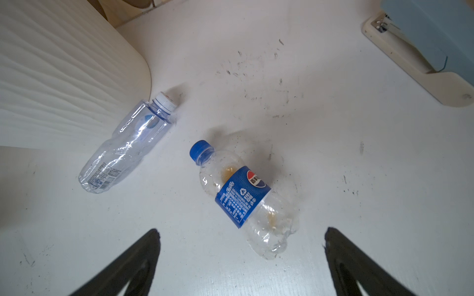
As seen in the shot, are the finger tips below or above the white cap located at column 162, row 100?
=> The finger tips appear below the white cap located at column 162, row 100 in the shot.
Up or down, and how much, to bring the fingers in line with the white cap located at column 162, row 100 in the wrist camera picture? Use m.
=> About 0.031 meters up.
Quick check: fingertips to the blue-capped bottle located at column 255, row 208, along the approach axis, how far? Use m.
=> I'd say 0.067 meters.
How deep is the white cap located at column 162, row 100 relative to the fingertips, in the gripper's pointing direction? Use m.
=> 0.195 meters.
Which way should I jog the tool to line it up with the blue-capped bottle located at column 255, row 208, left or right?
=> I'd say right.
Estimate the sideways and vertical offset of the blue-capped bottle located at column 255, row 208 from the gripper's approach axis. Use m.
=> Move the gripper 0.015 meters to the right and 0.046 meters down.
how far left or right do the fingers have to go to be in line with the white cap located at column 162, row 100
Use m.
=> Just about 0.124 meters to the left.
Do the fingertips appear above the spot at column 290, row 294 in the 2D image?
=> Yes.
